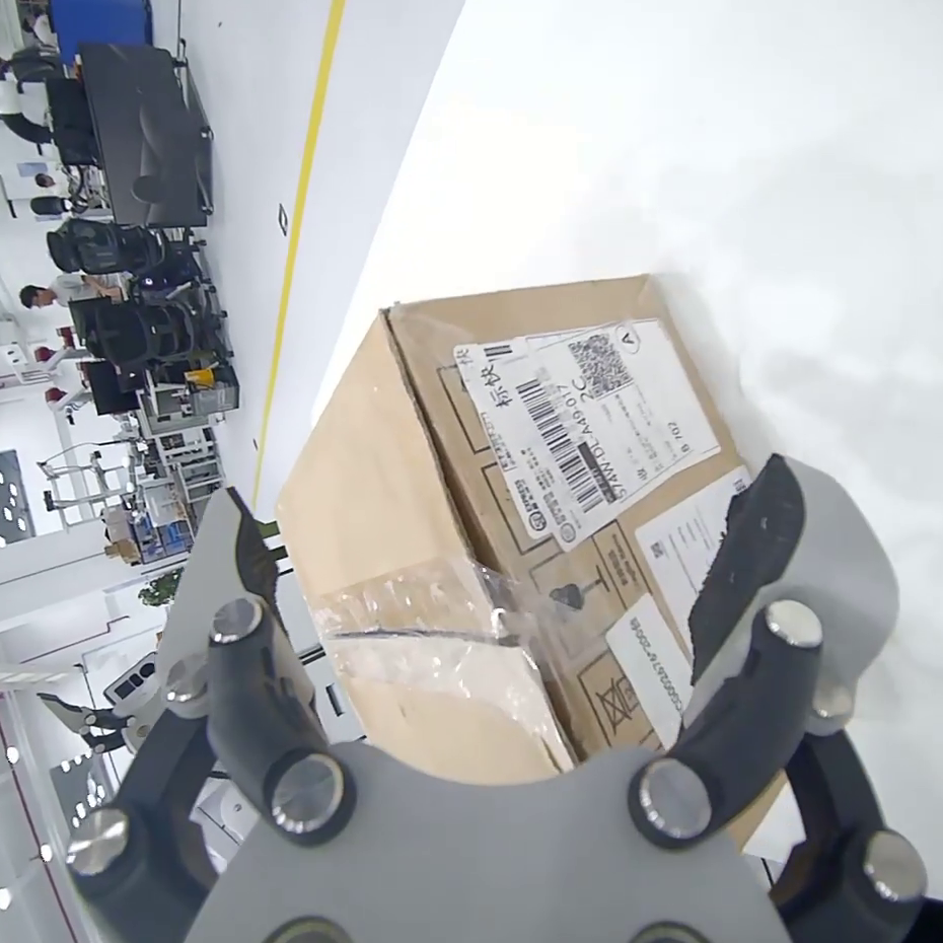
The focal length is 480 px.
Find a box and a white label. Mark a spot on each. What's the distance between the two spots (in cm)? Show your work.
Box: pixel (443, 450), depth ~ 16.3 cm
White label: pixel (592, 417), depth ~ 19.5 cm
Difference in the image plane ~ 5.8 cm
Depth difference = 19.5 - 16.3 = 3.2 cm
Distance = sqrt(difference in the image plane**2 + depth difference**2) = sqrt(5.8**2 + 3.2**2) = 6.6 cm
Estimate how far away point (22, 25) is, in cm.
265.3
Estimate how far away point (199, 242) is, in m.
3.653
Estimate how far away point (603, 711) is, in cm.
16.1
